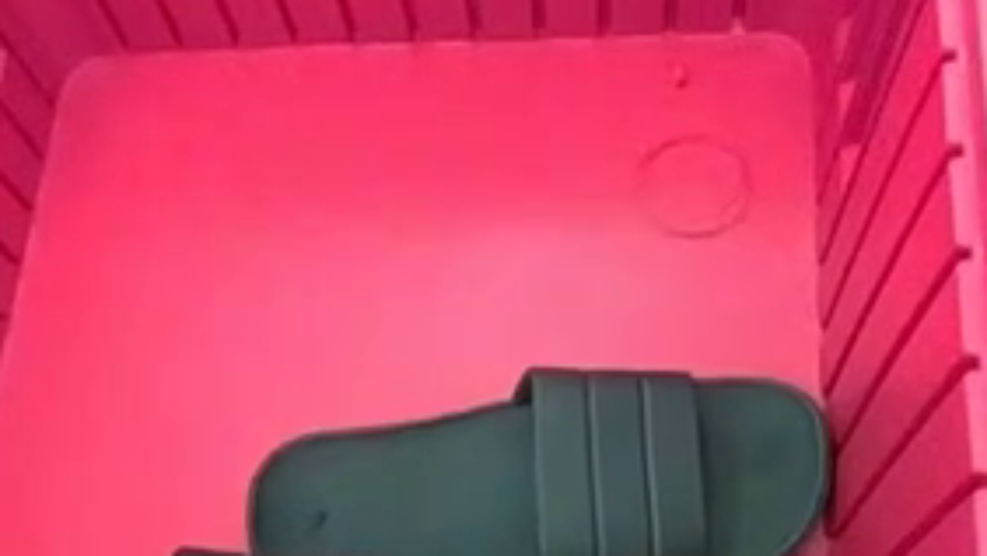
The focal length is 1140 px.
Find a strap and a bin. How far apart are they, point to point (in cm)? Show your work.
Strap: at (617, 417), depth ≈ 44.2 cm
Bin: at (229, 120), depth ≈ 58.8 cm
Difference in the image plane ≈ 23.4 cm
Depth difference = 58.8 - 44.2 = 14.6 cm
Distance = √(difference in the image plane² + depth difference²) = √(23.4² + 14.6²) = 27.6 cm
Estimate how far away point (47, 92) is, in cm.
59.7
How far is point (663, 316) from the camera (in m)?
0.512
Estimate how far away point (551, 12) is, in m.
0.558
